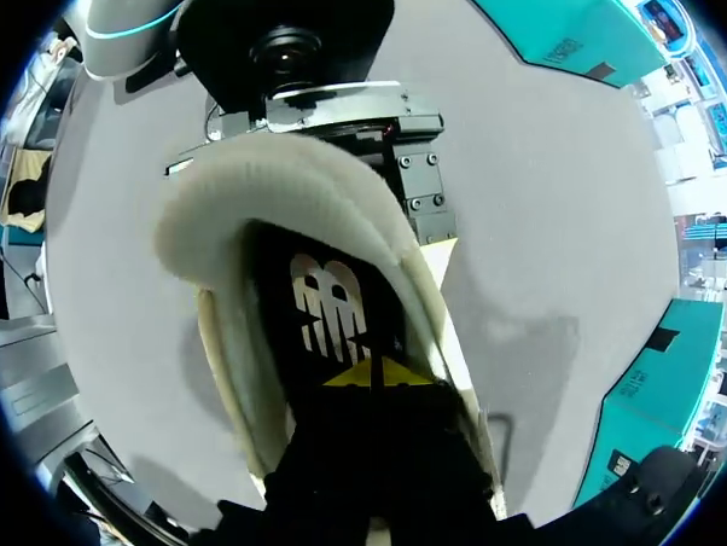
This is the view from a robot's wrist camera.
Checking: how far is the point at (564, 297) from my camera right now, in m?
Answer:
I'd say 0.165 m.
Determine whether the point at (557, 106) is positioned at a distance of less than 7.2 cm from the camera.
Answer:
No
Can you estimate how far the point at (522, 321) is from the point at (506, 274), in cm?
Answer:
4.0 cm
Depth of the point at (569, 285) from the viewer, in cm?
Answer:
Close to 16.5 cm.
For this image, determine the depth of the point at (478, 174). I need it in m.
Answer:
Estimated at 0.156 m.
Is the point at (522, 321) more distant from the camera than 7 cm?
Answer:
Yes
